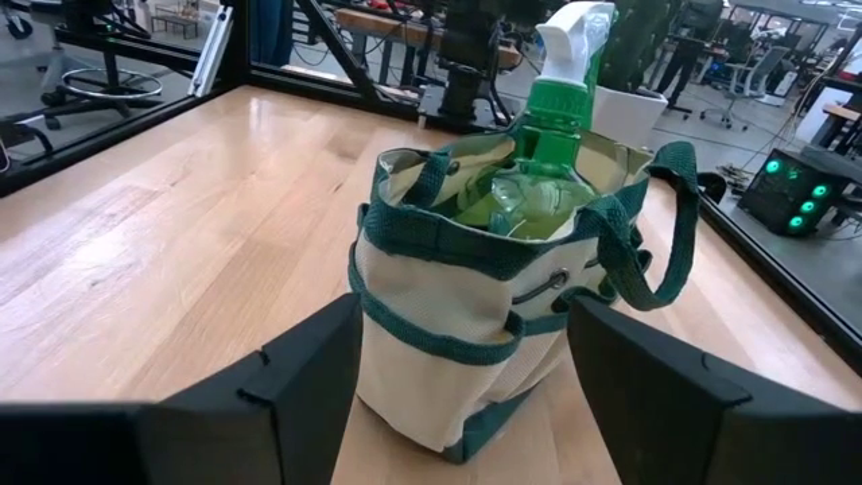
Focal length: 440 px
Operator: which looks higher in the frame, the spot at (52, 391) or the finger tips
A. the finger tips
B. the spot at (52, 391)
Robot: A
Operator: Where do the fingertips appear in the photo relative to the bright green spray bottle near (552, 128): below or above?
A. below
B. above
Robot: A
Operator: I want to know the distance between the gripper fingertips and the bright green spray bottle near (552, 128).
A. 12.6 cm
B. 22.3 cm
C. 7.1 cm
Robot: A
